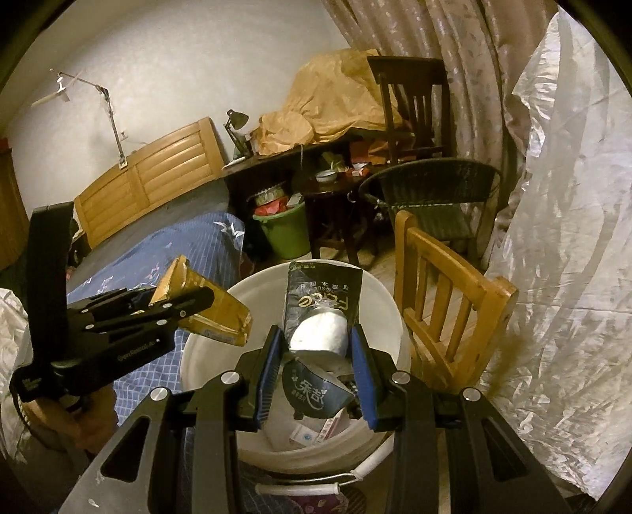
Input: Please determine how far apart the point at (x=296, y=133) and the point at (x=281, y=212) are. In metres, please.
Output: 0.483 metres
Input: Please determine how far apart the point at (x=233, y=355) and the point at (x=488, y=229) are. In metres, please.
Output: 1.066 metres
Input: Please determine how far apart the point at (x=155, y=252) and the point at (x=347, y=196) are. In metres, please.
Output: 0.804 metres
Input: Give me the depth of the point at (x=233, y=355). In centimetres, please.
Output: 31.4 centimetres
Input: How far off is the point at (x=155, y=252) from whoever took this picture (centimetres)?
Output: 67.5 centimetres
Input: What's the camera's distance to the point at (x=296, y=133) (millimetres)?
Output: 1222 millimetres
